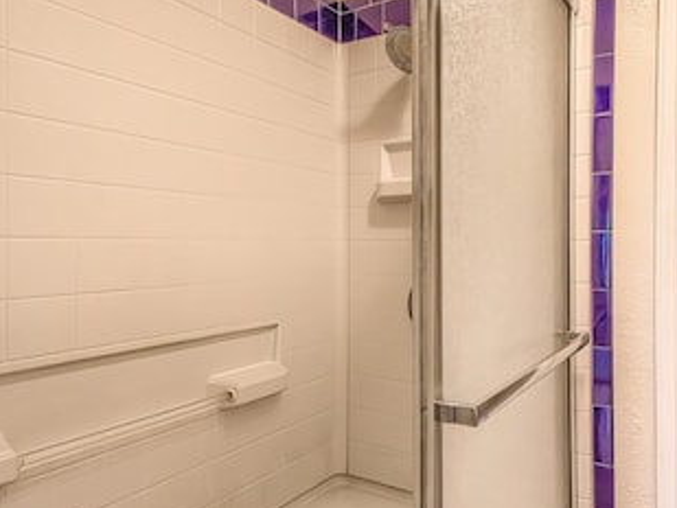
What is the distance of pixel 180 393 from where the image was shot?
1173mm

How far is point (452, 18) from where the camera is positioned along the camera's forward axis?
62 cm

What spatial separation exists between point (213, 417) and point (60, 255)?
1.66 ft

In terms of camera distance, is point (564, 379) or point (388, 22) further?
point (388, 22)

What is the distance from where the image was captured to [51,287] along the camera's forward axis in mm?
982

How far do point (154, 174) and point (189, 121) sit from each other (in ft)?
0.49

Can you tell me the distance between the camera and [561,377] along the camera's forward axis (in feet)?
3.36

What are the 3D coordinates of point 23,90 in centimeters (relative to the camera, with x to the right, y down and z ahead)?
(-52, -28, 92)

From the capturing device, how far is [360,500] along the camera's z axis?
4.63 ft

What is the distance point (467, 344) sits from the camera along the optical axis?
2.21 feet

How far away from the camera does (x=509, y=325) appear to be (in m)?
0.79

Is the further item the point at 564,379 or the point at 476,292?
the point at 564,379

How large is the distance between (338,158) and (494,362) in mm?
906

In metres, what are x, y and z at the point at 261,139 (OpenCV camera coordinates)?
(-0.18, -0.30, 1.31)

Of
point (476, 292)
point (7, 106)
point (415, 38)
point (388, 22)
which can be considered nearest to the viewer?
point (415, 38)

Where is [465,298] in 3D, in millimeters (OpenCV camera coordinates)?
(186, 62, 667)

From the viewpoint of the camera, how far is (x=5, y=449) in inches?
36.2

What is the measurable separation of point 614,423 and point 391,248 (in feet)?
2.38

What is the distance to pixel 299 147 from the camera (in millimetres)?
1399

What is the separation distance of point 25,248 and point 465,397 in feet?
2.59

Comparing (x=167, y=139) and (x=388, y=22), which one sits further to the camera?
(x=388, y=22)

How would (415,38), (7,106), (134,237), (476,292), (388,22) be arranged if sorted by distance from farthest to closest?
(388,22) → (134,237) → (7,106) → (476,292) → (415,38)

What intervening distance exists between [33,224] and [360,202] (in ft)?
2.60
